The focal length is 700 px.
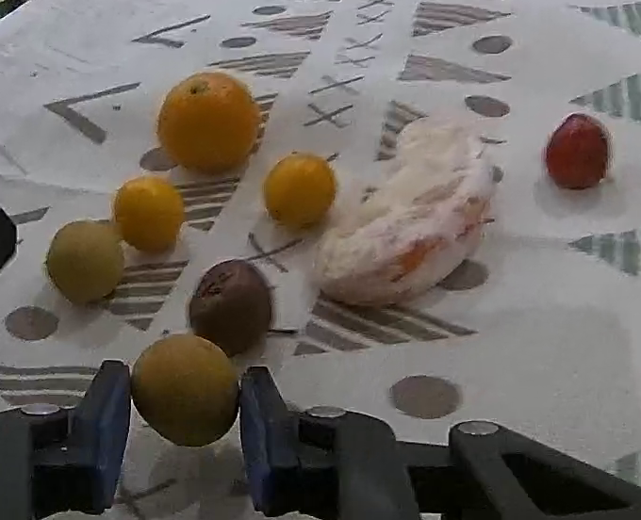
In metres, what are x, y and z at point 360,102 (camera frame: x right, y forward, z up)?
(0.017, 0.278, 0.063)

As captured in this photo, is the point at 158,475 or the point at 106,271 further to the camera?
the point at 106,271

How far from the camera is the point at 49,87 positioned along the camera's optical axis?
1.084 feet

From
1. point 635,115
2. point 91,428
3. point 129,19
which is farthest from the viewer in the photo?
point 129,19

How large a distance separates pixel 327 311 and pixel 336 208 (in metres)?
0.048

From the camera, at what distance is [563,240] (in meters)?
0.216

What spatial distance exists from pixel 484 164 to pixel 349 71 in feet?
0.332

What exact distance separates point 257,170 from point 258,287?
83mm

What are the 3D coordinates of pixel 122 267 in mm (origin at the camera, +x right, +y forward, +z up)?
(-62, 216, -3)

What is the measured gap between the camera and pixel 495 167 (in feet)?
0.809

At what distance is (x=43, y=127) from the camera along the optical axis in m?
0.300

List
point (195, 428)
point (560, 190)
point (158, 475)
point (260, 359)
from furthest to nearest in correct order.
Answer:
point (560, 190) > point (260, 359) > point (158, 475) > point (195, 428)

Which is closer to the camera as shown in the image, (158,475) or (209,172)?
(158,475)

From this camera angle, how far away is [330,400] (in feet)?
0.601

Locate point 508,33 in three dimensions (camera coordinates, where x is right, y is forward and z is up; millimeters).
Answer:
(91, 311, 103)

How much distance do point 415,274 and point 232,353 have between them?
5.6cm

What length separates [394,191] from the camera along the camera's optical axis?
0.226 meters

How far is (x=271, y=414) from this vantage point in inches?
4.24

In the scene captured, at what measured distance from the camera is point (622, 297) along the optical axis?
0.642ft

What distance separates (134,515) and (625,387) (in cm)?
12.9

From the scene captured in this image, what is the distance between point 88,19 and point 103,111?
0.486 ft

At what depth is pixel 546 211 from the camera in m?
0.226

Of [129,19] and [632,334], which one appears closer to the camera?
[632,334]
